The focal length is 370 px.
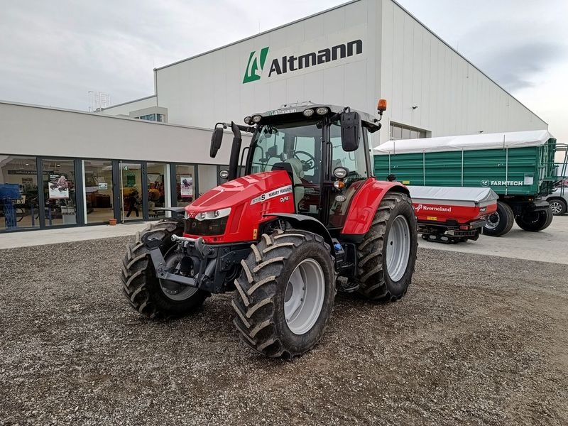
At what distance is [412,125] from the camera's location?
17.4 m

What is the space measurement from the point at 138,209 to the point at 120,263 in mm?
6969

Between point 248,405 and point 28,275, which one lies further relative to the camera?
point 28,275

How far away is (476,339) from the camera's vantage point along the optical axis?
11.2ft

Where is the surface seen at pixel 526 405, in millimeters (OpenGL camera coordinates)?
(1568, -1246, -2412)

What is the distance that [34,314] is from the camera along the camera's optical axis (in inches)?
159

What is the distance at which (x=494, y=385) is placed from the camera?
2646 millimetres

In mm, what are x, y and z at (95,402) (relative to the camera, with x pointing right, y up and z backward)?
(-1208, -1217, -2391)

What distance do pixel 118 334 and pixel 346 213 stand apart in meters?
2.53

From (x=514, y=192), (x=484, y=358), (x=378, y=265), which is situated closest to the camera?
(x=484, y=358)

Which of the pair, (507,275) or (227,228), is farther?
(507,275)

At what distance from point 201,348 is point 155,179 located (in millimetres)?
11142

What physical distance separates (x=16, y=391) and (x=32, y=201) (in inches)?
394

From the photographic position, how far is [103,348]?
10.5 feet

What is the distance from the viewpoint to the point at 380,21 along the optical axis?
1481 cm

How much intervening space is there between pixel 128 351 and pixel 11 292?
2853 mm

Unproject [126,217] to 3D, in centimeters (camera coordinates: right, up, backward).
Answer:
(-543, -16, -1283)

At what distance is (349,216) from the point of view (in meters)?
3.94

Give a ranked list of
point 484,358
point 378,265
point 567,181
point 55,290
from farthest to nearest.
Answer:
point 567,181 → point 55,290 → point 378,265 → point 484,358

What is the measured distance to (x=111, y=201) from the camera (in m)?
12.4

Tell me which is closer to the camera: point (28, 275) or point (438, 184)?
point (28, 275)

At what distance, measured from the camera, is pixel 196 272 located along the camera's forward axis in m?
3.17

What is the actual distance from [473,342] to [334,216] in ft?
5.62
